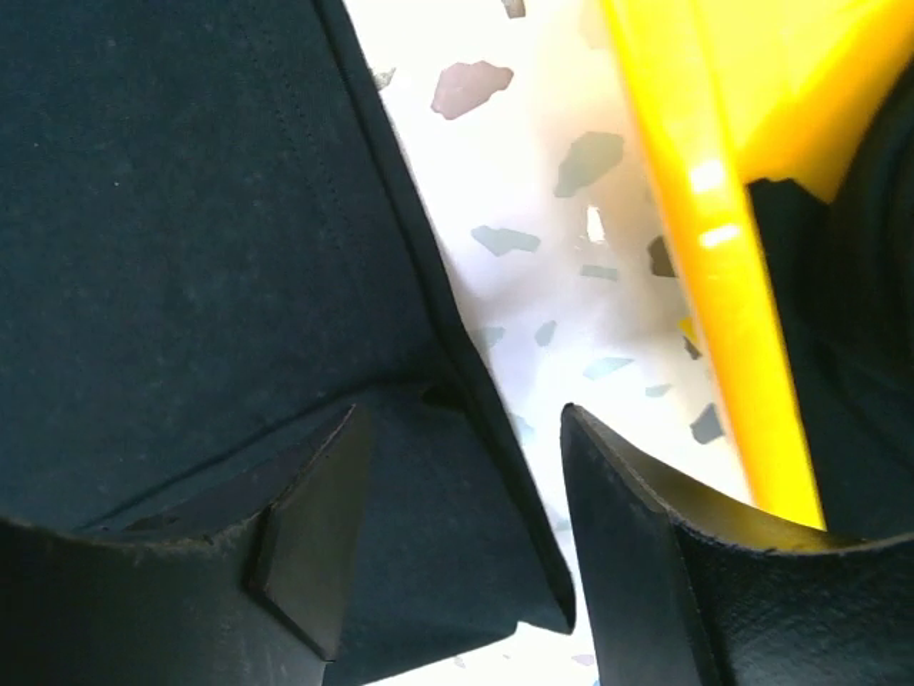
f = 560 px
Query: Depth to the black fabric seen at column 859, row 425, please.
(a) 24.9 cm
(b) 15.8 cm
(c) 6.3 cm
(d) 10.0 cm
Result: b
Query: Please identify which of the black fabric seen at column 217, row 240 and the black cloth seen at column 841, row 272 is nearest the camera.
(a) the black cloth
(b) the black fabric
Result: a
